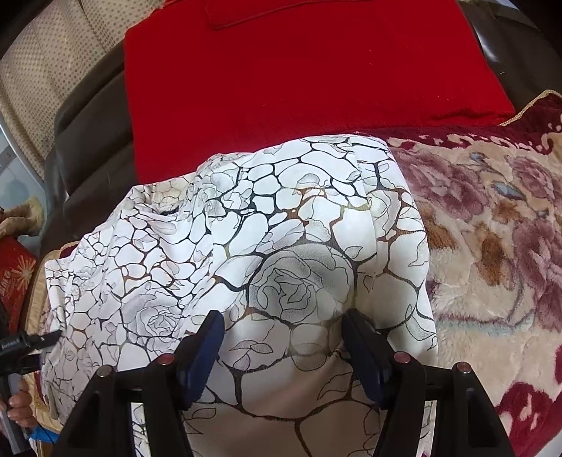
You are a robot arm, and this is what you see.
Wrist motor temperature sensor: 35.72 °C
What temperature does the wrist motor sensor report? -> The wrist motor sensor reports a temperature of 35.72 °C.
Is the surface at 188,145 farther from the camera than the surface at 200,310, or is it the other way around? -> the surface at 188,145
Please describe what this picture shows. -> A white cloth with a black floral outline pattern lies on a sofa with a floral cover, in front of a red cushion, with dark gripper fingers visible at the bottom edge and part of a hand holding a dark device at the left.
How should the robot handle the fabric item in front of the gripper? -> Pinch an edge gently and avoid snagging.
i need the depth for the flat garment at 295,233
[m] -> approximately 0.131 m
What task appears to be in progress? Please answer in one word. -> Folding
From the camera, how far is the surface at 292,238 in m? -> approximately 0.130 m
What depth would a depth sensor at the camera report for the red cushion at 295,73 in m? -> approximately 0.334 m
